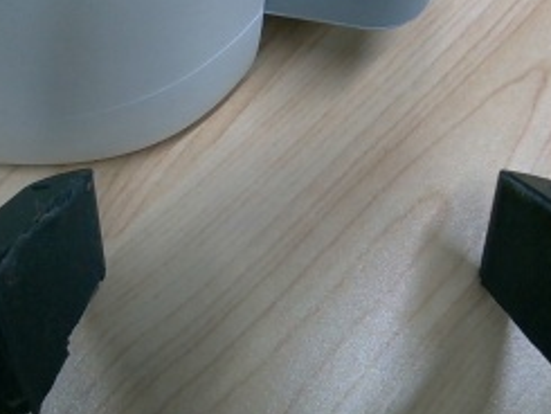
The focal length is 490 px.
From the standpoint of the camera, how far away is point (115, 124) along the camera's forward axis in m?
0.100

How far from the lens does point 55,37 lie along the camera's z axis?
79 mm

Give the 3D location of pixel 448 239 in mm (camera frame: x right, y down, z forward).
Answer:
(38, 7, 108)

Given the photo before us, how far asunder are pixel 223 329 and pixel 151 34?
58 millimetres

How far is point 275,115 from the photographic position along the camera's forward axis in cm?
12.0

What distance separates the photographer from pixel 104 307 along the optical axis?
99 millimetres

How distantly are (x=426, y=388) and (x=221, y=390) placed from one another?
4.0cm

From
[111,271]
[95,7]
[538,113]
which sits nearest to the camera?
[95,7]

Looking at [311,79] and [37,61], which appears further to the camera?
[311,79]

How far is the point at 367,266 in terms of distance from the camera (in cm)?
10.5

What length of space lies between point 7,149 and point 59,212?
0.035 m

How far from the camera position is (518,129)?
12.1cm

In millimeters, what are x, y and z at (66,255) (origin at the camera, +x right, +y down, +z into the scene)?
(-35, 8, 79)

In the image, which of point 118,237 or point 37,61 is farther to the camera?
point 118,237

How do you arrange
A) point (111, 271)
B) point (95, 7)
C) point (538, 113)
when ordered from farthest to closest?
1. point (538, 113)
2. point (111, 271)
3. point (95, 7)

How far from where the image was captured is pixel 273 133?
4.64 inches

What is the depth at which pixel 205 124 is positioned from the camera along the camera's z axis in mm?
118

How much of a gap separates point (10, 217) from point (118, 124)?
33 mm

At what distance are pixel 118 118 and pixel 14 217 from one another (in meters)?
0.032

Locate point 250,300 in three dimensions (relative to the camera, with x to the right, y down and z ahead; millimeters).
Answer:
(-5, 19, 101)

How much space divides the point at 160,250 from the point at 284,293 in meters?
0.028

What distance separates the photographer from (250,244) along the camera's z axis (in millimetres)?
106
